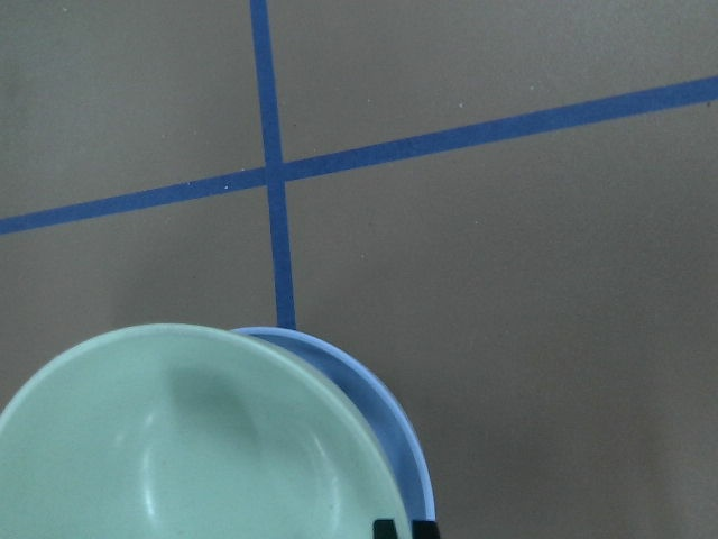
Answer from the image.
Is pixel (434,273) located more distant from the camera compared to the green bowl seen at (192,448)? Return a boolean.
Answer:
true
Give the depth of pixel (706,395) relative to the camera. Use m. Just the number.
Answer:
0.211
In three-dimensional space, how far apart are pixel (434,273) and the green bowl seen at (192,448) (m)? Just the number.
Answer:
0.129
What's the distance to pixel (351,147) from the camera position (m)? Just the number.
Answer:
0.264
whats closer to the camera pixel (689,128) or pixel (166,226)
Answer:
pixel (689,128)
